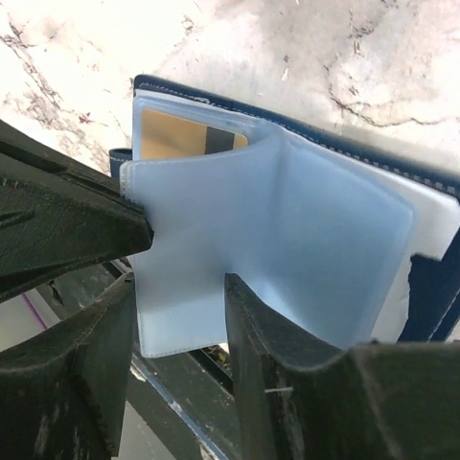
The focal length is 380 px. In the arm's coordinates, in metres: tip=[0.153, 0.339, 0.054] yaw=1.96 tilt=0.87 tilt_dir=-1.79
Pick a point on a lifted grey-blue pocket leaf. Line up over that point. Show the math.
Lifted grey-blue pocket leaf: at (270, 230)
Where the gripper would land: (182, 281)
Offset right in the picture ~ 0.022 m
Offset up in the picture ~ 0.019 m
Picture right, in the arm's axes = (cos(yaw), sin(yaw)) = (cos(1.96), sin(1.96)) = (-0.379, 0.925)
Picture up, in the arm's axes = (-sin(yaw), cos(yaw)) = (-0.925, -0.379)
Move = offset right * picture right + offset up * picture up = 0.022 * (-0.379, 0.925) + 0.019 * (-0.925, -0.379) = (-0.026, 0.013) m
Target = tip + move = (0.153, 0.339) + (-0.026, 0.013) = (0.127, 0.352) m
Distance to move = sqrt((-0.026)**2 + 0.013**2) = 0.029 m
Already lined up (within 0.02 m)? 0.029 >= 0.02, so no
